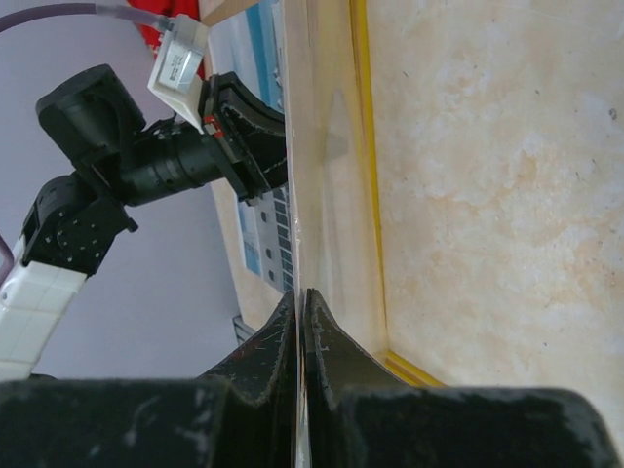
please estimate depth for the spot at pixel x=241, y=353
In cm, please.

8.9 centimeters

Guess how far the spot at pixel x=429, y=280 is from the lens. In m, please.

0.368 meters

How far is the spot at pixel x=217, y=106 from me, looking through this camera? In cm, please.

33.0 centimeters

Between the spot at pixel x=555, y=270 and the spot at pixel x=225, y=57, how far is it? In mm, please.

532 millimeters

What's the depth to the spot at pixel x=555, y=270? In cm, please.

26.6 centimeters

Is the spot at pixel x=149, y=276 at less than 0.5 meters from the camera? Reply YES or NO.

NO

